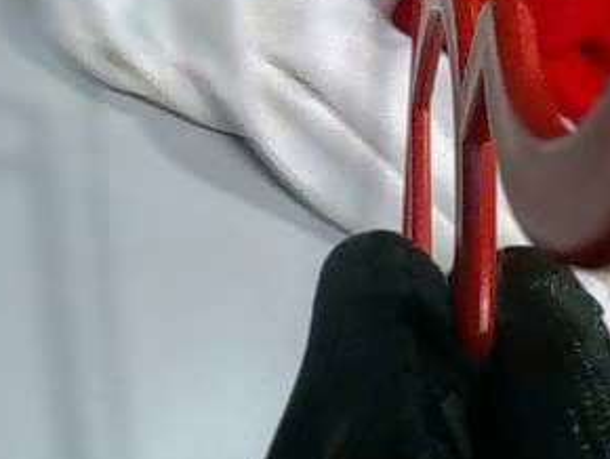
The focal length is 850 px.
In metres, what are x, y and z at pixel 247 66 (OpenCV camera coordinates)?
(-0.019, -0.053, 0.277)

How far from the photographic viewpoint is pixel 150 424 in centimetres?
21.7

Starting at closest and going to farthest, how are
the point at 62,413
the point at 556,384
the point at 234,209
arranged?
the point at 556,384 → the point at 62,413 → the point at 234,209

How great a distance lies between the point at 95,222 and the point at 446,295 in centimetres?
18.6

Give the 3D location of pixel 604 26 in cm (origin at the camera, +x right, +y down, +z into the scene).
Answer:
(14.0, -9.4, 38.1)

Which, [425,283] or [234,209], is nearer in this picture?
[425,283]

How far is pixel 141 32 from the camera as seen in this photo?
0.279 meters

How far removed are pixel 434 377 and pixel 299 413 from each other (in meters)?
0.011

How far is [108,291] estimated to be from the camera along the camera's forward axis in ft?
0.774

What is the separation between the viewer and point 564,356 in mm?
69

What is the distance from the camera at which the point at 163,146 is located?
281 mm

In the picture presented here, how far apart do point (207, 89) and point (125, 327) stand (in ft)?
0.281

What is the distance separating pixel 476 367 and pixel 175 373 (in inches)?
6.58

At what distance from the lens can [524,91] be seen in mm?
69

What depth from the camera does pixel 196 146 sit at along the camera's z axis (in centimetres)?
28.8

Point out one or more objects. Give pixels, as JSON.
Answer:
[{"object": "red wire", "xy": [468, 118]}]

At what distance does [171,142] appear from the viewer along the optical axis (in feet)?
0.932

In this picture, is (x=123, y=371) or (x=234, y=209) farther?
(x=234, y=209)
